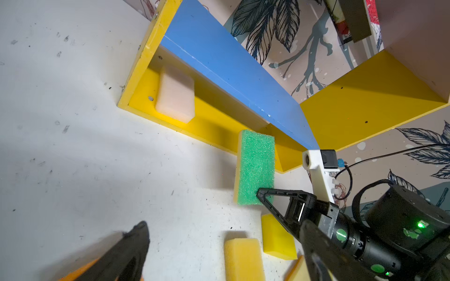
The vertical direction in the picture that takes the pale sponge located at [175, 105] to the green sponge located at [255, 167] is down.
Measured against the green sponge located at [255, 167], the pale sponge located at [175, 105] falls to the left in the image.
